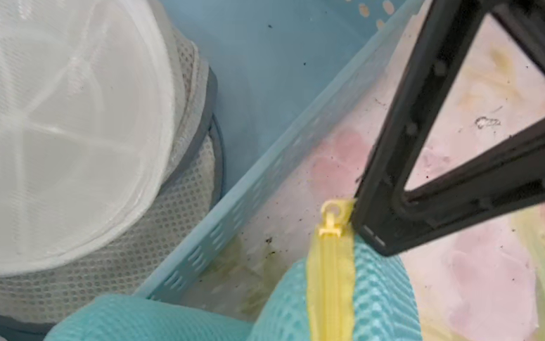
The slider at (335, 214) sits 139 millimeters from the camera.
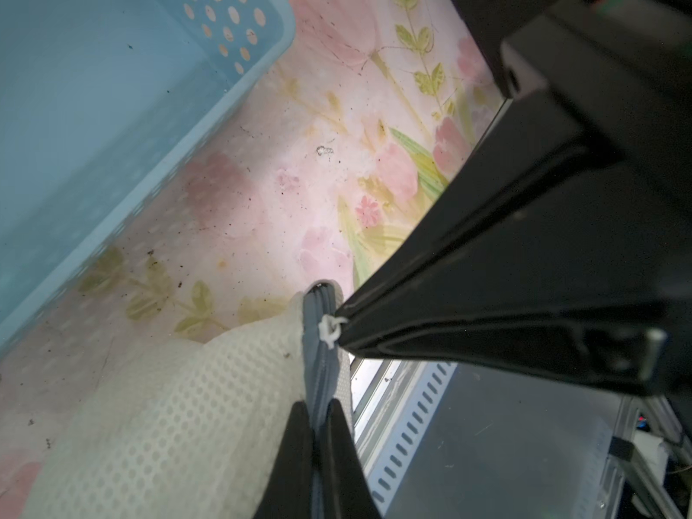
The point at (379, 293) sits 87 millimeters from the camera.
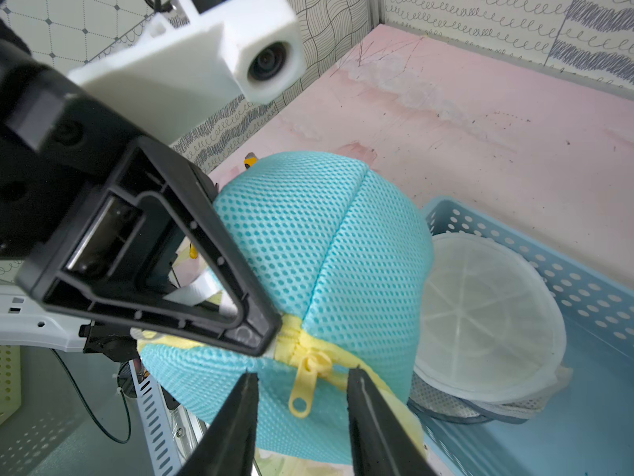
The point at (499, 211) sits 396 millimeters from the camera.
